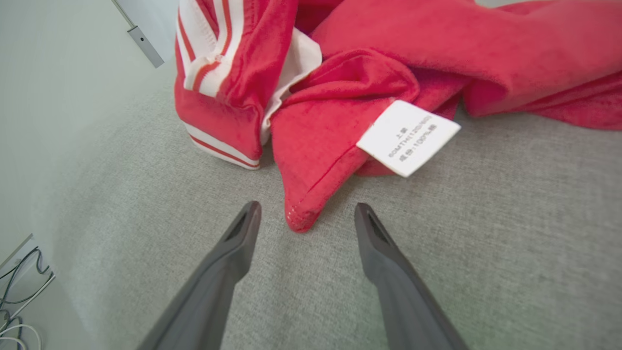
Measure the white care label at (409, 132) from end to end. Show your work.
Physical size ≈ 2.9 cm
Edges: (384, 164), (428, 111)
Size in the image = √((428 - 384)² + (164 - 111)²) = 69 px
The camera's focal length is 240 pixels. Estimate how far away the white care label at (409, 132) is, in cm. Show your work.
Depth = focal length × physical size / size in the image = 240 × 2.9 / 69 = 10.1 cm
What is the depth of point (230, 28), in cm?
13.3
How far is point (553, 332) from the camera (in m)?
0.076
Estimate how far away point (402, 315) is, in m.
0.066
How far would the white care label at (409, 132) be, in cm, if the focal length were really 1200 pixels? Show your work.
Depth = focal length × physical size / size in the image = 1200 × 2.9 / 69 = 50.4 cm
